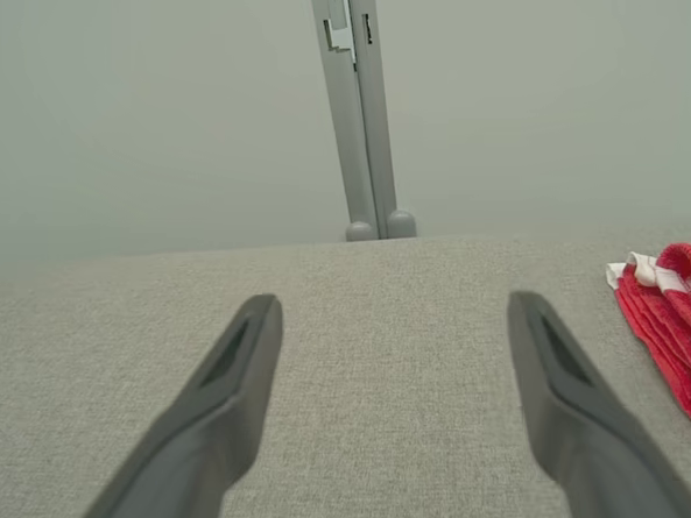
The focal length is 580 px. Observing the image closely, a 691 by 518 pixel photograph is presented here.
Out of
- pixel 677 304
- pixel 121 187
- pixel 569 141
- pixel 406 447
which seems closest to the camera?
pixel 406 447

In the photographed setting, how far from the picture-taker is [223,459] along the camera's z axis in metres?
0.078

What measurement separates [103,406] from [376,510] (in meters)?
0.167

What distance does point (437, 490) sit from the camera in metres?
0.237

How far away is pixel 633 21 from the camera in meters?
0.637

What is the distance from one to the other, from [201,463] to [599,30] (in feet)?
2.339

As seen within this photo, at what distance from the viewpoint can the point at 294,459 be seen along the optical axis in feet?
0.858

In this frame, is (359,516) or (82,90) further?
(82,90)

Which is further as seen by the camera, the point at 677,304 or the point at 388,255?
the point at 388,255

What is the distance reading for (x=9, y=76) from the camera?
2.423 ft

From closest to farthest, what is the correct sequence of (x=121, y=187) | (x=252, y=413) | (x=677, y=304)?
(x=252, y=413)
(x=677, y=304)
(x=121, y=187)

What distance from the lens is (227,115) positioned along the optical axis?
2.399 ft

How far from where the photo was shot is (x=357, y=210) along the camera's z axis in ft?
2.553

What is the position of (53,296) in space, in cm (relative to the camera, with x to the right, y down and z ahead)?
(-22.3, 2.9, 44.7)

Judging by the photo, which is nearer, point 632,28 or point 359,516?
point 359,516

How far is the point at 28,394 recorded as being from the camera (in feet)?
1.098

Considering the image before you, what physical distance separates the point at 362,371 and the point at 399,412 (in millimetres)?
36

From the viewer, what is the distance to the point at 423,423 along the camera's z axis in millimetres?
269

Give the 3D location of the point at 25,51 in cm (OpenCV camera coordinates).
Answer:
(-39.5, -25.6, 72.1)

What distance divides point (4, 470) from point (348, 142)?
0.545 meters

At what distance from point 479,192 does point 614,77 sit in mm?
212

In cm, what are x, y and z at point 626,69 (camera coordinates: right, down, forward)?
(33.3, -22.5, 66.2)

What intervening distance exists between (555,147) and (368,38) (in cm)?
26.9
